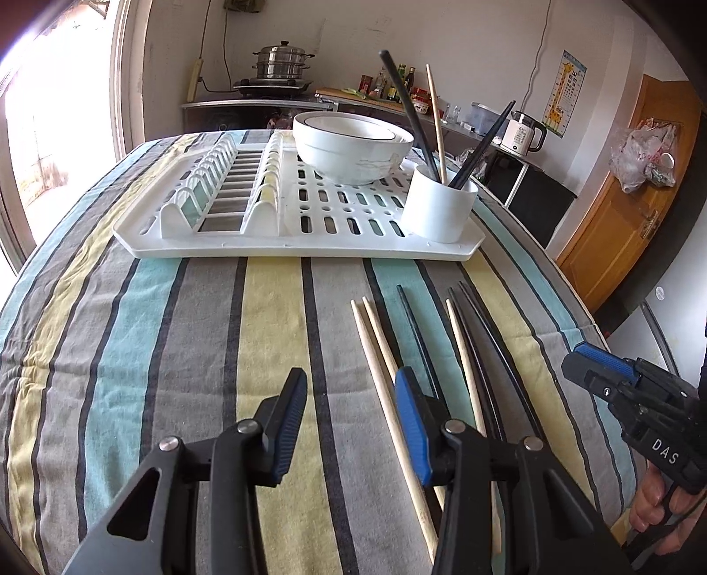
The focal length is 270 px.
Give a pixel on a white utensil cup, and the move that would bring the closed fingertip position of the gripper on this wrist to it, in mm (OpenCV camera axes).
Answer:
(440, 208), offset (85, -124, 101)

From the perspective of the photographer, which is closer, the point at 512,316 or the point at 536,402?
the point at 536,402

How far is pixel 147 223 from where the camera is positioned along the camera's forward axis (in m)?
0.200

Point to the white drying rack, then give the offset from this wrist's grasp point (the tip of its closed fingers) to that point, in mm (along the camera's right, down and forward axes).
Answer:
(221, 239), offset (-104, -88, 70)

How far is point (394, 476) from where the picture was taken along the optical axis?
0.123m

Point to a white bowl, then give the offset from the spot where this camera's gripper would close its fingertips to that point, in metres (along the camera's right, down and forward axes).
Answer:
(354, 146), offset (0.005, -0.200, 0.121)

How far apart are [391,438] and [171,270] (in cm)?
20.1

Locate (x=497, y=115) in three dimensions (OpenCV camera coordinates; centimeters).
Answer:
(81.7, -103.6, 106.1)

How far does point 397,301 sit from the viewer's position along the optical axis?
0.208m

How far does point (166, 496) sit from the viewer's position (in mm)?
44

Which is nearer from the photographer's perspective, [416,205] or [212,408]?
[212,408]

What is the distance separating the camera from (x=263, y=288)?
192 mm

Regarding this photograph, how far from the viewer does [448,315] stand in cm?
20.9

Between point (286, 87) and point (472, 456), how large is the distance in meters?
1.302

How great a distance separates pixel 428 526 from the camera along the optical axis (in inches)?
3.99

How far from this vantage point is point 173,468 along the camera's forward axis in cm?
5.3

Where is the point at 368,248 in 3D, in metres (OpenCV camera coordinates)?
(0.015, -0.045, 0.217)

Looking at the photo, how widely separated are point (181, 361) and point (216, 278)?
0.073 meters

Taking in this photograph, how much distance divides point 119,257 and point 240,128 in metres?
1.269

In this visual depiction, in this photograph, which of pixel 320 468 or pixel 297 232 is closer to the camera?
pixel 320 468
